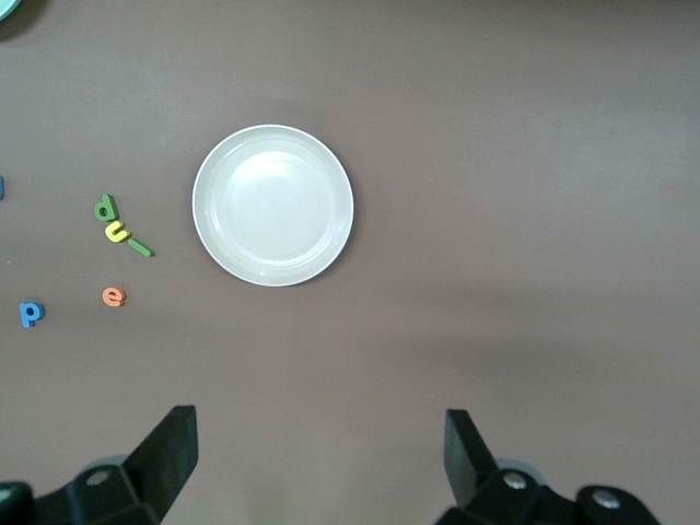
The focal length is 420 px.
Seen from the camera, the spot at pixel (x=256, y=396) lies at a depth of 23.5 in.
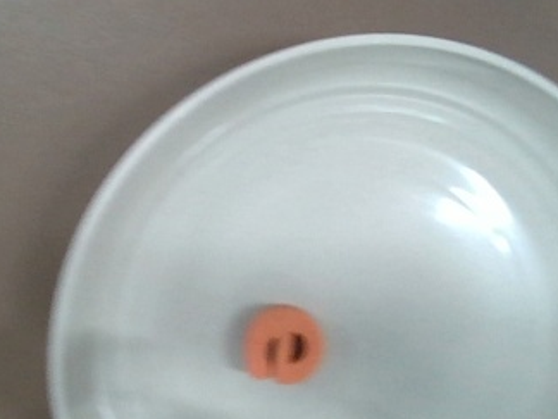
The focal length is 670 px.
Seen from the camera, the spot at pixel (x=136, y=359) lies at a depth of 8.4 in.
